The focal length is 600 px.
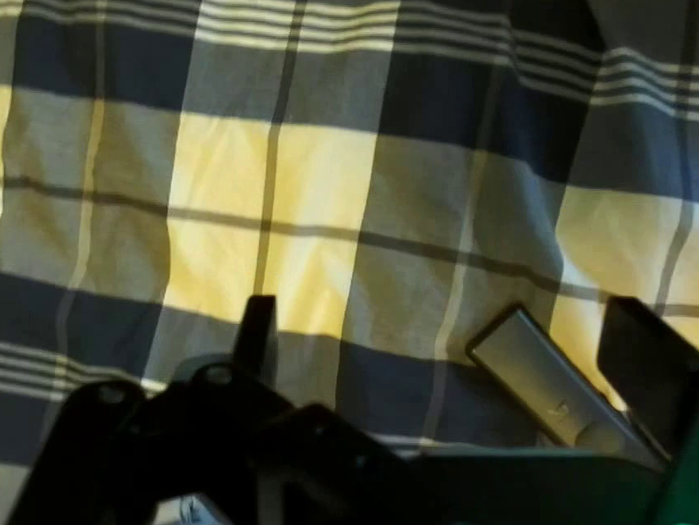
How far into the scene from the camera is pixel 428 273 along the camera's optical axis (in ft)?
1.45

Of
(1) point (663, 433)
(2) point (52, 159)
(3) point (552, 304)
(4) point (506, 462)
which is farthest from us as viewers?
(2) point (52, 159)

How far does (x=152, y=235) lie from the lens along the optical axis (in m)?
0.47

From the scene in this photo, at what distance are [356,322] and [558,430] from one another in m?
0.16

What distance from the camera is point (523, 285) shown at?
44.0cm

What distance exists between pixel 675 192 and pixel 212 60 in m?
0.35

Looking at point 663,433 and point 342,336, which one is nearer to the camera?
point 663,433

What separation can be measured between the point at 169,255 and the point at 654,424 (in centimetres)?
39.7

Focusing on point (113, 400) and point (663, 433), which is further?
point (663, 433)

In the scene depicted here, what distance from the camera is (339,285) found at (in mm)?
450

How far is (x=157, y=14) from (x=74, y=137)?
11.8cm

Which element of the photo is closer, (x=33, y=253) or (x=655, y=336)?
(x=655, y=336)

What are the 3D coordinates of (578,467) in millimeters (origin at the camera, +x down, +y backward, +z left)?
(32, -96, -35)

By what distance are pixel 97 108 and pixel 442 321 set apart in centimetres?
31.7

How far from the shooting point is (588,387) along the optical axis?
43.2 centimetres

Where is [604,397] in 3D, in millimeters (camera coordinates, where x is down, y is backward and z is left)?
(95, -434, -179)

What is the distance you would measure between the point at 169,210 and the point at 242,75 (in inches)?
4.71

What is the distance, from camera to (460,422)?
1.446ft

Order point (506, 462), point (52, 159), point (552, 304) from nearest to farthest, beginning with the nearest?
point (506, 462) < point (552, 304) < point (52, 159)

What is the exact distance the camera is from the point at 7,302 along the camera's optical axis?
0.48 metres

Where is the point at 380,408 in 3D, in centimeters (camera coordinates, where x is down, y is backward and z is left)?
(10.7, -44.1, -2.2)

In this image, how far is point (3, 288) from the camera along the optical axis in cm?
48.0

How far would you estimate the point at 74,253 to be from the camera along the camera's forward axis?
479 millimetres
